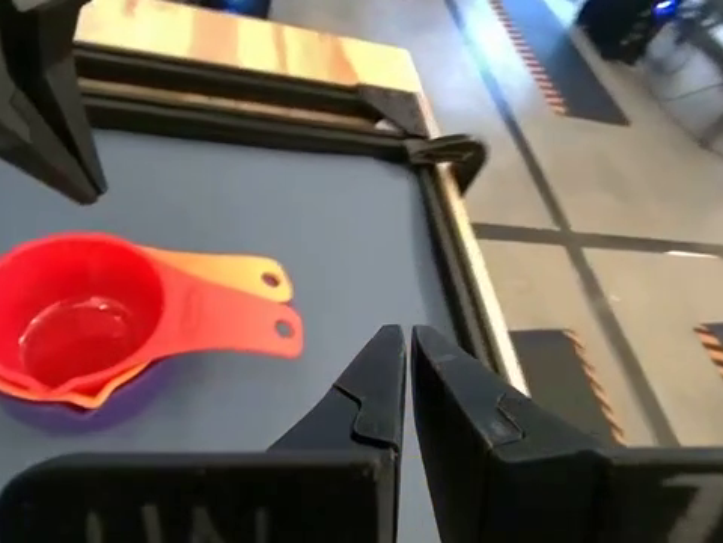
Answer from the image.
Prompt: To tow the handle at pixel <250, 273> further from the centre of the photo, which side of it should the rope be tied to, left or right?
Response: left

Prompt: Measuring in pixels up from the bottom edge of the photo, is the purple cup at pixel <70, 423> at a greater height than the handle at pixel <250, 273>?
Response: no

Prompt: To stop the handle at pixel <250, 273> from being pushed sideways into the purple cup at pixel <70, 423>, which side of the handle at pixel <250, 273> should a stopper go on, right or left, as the camera sees it?
Response: left

